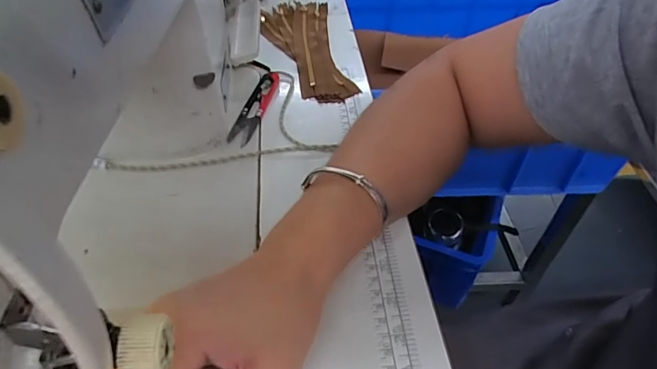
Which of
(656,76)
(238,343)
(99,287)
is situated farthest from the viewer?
(99,287)

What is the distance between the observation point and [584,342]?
15.38 inches

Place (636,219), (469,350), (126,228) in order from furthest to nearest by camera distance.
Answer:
(636,219) > (469,350) > (126,228)

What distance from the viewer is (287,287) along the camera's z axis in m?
0.230

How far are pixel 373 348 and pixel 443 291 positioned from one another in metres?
0.630

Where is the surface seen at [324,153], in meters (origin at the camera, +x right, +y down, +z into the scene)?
(-0.004, -0.026, 0.384)

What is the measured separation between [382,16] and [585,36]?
604 mm

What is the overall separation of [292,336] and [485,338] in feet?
1.026

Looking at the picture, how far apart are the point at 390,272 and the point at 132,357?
0.669 feet

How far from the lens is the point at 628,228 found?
4.231ft

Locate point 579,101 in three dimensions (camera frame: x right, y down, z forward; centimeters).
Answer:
(15.4, -5.1, 28.4)

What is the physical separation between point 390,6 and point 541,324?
60.7 centimetres

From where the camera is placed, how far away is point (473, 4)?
81.2 centimetres

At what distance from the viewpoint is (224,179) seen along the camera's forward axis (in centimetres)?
36.3

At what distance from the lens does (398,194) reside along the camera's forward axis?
30.0 centimetres

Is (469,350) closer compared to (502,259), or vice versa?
(469,350)

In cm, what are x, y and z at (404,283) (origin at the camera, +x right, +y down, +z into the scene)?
(5.1, 6.7, 30.3)

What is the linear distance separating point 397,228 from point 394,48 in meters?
0.434

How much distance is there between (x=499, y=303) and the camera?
1.033 metres

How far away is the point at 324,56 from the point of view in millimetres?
492

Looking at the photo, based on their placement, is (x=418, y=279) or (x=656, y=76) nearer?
(x=656, y=76)

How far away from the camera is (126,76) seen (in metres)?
0.171

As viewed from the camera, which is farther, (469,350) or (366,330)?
(469,350)
